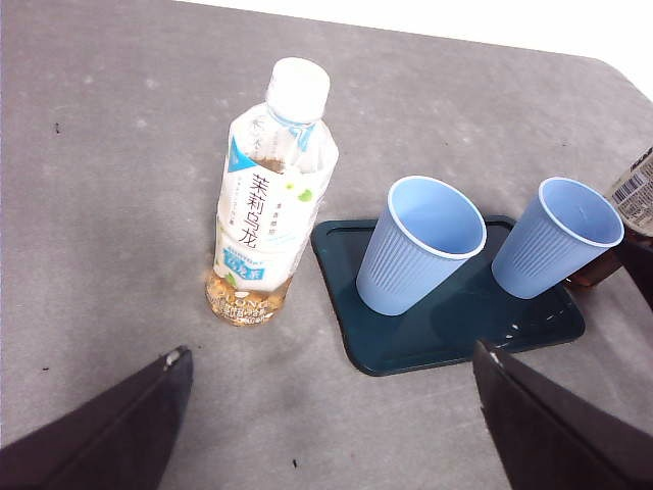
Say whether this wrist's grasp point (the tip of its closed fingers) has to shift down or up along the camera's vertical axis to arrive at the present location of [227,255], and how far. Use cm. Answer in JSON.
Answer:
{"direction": "up", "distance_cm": 2.3}

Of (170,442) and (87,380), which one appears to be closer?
(170,442)

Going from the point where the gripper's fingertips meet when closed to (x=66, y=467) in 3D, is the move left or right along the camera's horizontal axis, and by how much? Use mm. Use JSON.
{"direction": "left", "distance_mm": 43}

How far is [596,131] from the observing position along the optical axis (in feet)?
2.525

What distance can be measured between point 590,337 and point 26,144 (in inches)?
22.55

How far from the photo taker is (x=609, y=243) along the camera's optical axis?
16.15 inches

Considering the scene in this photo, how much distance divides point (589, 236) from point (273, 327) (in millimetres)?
306

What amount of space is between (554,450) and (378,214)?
1.379 ft

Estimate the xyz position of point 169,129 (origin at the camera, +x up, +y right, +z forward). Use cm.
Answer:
(12.0, -16.9, 47.8)

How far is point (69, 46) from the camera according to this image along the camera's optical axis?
0.508m

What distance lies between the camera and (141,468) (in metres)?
0.096

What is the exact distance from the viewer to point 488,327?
0.441 m

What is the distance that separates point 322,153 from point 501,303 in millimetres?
294

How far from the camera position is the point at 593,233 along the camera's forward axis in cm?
43.7

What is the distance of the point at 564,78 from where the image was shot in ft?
2.835

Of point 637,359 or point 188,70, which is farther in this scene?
point 188,70

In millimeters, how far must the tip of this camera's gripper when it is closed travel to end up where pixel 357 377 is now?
261

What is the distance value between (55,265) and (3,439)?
12.7cm

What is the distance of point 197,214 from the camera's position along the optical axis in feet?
1.386

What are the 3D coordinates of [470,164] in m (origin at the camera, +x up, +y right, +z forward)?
(0.106, 0.178, 0.605)

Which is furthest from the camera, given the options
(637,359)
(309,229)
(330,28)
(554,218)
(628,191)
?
(330,28)

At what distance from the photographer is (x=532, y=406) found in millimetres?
90

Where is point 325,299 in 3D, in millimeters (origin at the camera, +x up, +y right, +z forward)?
(-48, -7, 409)

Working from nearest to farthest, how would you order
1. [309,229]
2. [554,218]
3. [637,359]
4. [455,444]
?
[309,229]
[455,444]
[554,218]
[637,359]

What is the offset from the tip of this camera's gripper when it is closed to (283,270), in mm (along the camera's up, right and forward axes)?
(13, -36, 195)

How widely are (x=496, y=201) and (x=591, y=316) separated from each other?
0.168m

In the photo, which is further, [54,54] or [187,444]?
[54,54]
